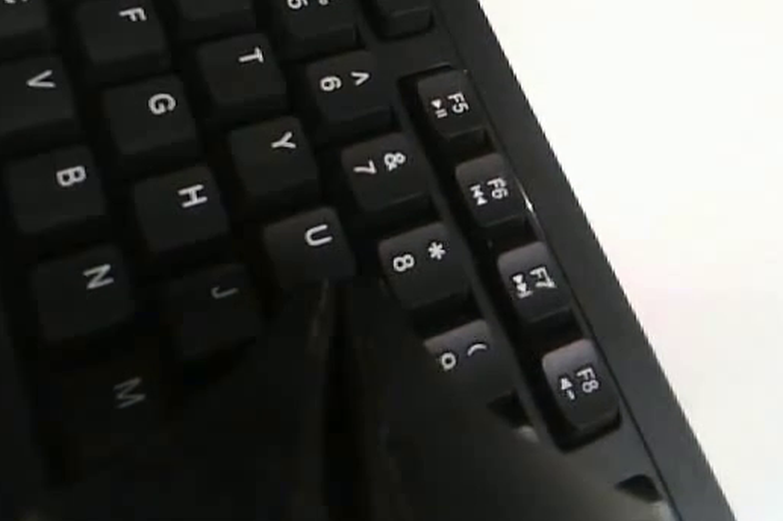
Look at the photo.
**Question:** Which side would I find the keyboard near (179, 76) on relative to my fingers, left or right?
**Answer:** For the keyboard near (179, 76), it's left.

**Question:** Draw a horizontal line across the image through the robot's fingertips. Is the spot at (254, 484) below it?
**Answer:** Yes.

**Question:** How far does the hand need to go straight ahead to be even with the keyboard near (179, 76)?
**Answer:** 41 mm more.

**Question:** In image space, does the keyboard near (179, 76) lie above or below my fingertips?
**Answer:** The keyboard near (179, 76) appears above the fingertips in the image.

